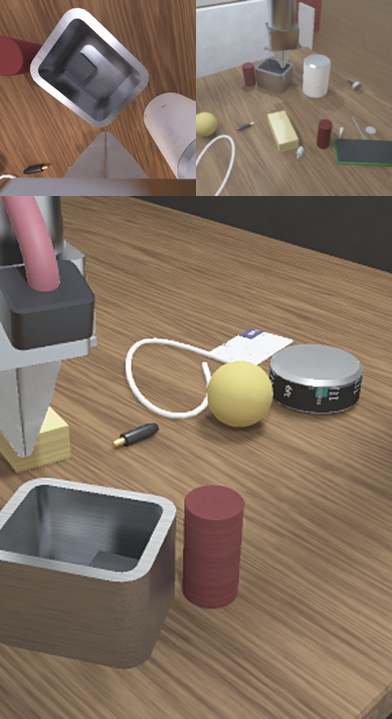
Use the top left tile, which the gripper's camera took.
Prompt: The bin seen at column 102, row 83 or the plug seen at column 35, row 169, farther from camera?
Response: The plug is further.

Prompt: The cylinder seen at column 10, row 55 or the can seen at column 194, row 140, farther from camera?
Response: The cylinder is further.

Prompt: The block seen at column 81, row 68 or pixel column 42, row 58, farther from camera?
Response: The block seen at column 81, row 68 is further.

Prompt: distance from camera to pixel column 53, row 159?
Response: That's 23.9 cm.

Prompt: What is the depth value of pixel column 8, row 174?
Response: 24.9 cm, roughly.

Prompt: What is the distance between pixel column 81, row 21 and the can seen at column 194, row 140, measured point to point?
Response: Approximately 13.9 cm.

